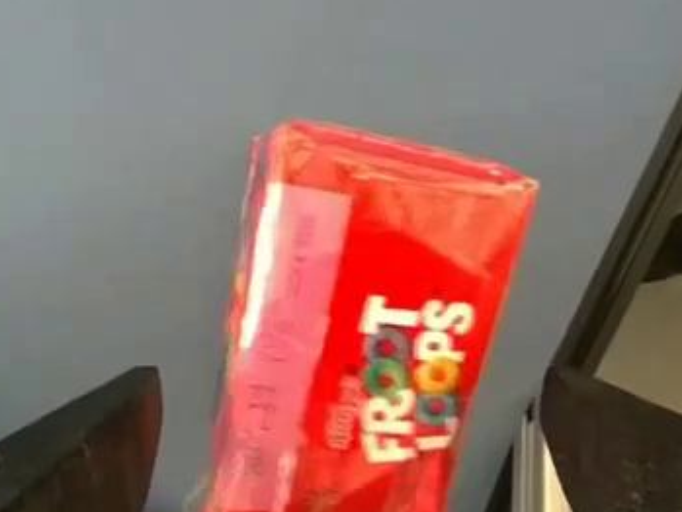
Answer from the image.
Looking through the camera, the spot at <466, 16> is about 21.2 cm away.
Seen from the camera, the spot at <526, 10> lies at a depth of 21.4 cm.
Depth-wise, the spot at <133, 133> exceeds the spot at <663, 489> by 12.6 cm.
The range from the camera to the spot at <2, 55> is 19.4 cm.
